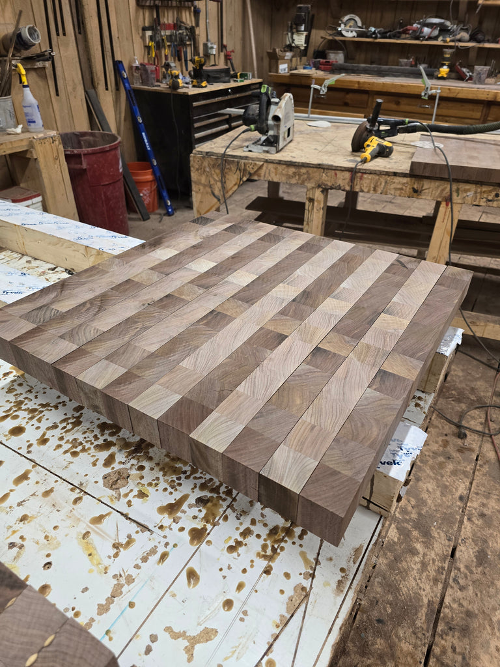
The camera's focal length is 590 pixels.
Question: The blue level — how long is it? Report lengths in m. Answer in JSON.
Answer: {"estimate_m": 1.16}

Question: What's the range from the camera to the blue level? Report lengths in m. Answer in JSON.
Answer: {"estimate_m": 4.16}

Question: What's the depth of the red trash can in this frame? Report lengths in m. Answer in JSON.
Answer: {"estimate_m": 3.45}

